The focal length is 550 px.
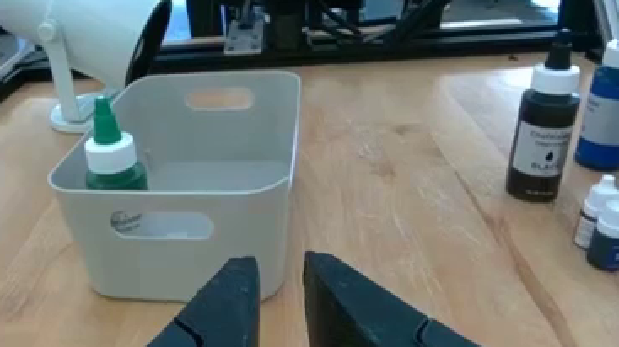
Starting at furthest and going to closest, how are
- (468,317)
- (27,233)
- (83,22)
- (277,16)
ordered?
1. (277,16)
2. (83,22)
3. (27,233)
4. (468,317)

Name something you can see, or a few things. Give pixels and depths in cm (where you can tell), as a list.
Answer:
- white cylinder (86,14): 49.4 cm
- green-topped bottle (110,152): 29.9 cm
- grey tray (186,192)

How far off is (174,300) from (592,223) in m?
0.263

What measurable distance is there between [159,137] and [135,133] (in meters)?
0.021

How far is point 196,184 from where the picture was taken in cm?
44.6

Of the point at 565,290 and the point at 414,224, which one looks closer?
the point at 565,290

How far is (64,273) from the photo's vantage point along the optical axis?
13.98 inches

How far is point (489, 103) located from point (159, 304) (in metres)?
0.429

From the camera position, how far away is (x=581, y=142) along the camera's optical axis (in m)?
0.482

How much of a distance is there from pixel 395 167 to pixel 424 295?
0.166 m

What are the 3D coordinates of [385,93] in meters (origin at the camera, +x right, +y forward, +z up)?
(0.084, 0.651, 0.092)

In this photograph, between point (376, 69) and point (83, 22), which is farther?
point (376, 69)

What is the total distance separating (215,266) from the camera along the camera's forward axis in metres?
0.305

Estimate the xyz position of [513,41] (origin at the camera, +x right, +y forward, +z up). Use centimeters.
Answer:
(26.4, 76.6, 17.4)

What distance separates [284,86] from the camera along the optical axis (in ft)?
1.414

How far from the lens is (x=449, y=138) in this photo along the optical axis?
53.7cm

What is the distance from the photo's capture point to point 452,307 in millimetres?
331

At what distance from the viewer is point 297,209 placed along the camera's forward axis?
1.395ft
